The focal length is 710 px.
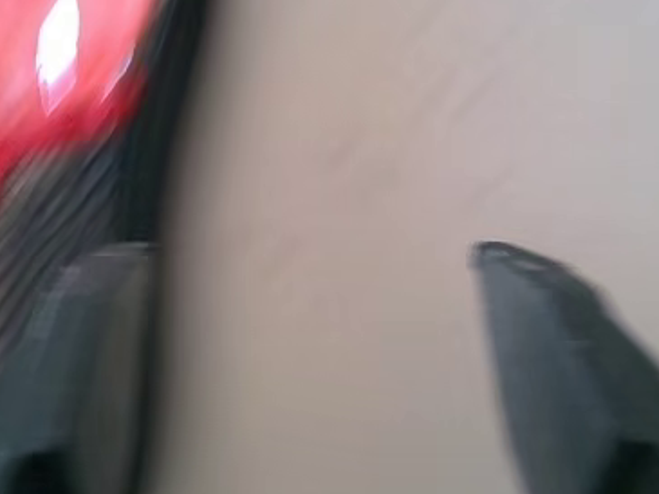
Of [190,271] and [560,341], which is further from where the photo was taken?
[190,271]

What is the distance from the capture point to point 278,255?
19.2 cm

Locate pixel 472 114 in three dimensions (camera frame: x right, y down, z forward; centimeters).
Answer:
(3.6, -3.4, 18.6)

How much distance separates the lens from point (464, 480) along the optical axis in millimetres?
160

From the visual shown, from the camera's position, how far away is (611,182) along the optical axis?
0.553 ft

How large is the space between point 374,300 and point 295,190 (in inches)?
1.55

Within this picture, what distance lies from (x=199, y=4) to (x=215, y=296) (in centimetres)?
9.2

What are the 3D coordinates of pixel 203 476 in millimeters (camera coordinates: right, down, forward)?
(-32, 59, 180)

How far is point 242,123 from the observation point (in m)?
0.209

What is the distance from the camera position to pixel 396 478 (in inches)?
6.49

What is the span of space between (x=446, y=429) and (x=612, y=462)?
7.9 centimetres

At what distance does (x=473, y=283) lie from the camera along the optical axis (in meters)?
0.173

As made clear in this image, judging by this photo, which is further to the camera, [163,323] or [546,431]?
[163,323]

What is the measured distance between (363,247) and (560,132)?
2.16 inches

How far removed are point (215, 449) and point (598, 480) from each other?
0.113 meters

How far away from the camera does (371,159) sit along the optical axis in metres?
0.191

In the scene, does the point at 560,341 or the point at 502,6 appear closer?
the point at 560,341

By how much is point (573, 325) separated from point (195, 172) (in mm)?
134

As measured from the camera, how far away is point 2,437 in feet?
0.256

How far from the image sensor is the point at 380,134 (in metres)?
0.193

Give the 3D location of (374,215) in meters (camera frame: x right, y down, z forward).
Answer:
(0.011, -0.008, 0.186)
